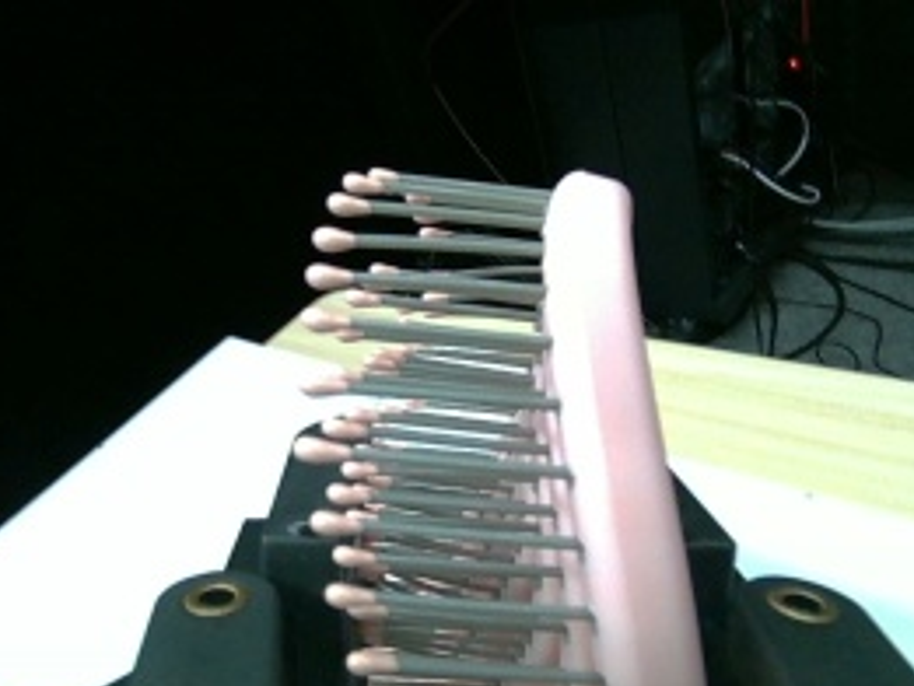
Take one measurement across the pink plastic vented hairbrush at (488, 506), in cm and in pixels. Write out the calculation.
Physical size ≈ 3.5 cm
Opposite edges: (314, 518), (670, 495)
Size in the image = sqrt((670 - 314)^2 + (518 - 495)^2) = 357 px
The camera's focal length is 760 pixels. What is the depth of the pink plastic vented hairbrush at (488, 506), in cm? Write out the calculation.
Distance from the camera = focal length * physical size / size in the image = 760 * 3.5 / 357 = 7.5 cm
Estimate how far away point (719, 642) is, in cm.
7.6
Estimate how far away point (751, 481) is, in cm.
30.2
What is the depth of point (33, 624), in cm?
39.3
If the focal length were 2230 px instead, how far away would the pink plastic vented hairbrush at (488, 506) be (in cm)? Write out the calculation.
Distance from the camera = focal length * physical size / size in the image = 2230 * 3.5 / 357 = 21.9 cm
